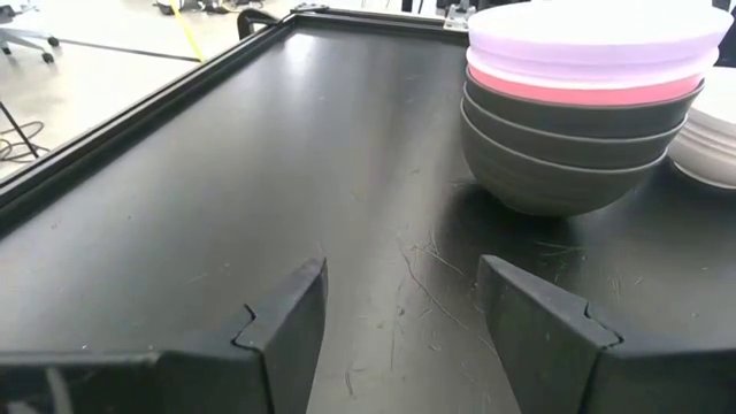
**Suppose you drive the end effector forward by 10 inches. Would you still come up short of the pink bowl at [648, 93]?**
No

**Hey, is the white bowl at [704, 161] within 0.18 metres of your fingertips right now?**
No

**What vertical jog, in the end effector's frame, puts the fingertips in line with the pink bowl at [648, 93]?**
Up: 1.8 inches

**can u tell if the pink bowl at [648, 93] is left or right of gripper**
right

